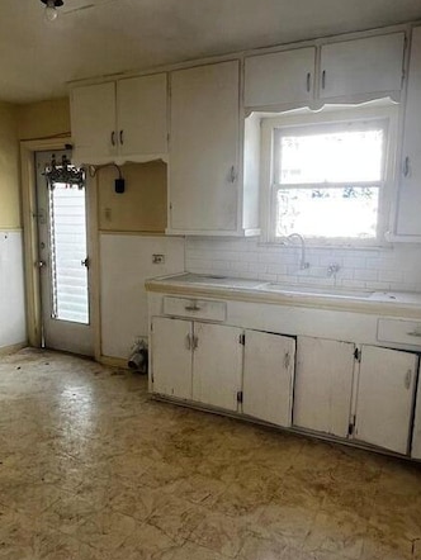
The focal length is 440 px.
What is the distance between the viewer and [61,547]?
182 cm

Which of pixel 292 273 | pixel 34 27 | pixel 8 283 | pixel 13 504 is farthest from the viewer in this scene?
pixel 8 283

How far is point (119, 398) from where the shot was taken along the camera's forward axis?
11.1 ft

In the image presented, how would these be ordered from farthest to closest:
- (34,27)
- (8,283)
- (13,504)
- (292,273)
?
(8,283) > (292,273) > (34,27) > (13,504)

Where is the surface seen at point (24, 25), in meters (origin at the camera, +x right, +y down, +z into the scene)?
(-1.07, -1.47, 2.57)

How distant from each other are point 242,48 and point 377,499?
278 centimetres

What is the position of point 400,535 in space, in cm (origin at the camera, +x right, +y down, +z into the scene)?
(84, 113, 192)

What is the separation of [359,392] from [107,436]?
1572 mm

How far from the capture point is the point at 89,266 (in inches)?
164

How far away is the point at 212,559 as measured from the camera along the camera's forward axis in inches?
69.7

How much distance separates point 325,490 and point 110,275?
2603 mm

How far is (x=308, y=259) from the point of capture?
3113 mm

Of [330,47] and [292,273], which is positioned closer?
[330,47]

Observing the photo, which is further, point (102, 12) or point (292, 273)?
point (292, 273)

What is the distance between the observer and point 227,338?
2916mm

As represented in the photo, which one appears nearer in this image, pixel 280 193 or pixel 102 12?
pixel 102 12

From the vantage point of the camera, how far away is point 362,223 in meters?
2.93

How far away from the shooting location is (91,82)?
3.50 meters

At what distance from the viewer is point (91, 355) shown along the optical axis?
14.1ft

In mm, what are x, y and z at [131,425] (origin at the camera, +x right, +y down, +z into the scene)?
(-530, 976, 2937)

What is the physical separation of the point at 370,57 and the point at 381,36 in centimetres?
12

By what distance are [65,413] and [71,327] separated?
1432 mm

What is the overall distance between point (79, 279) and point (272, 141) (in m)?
2.31
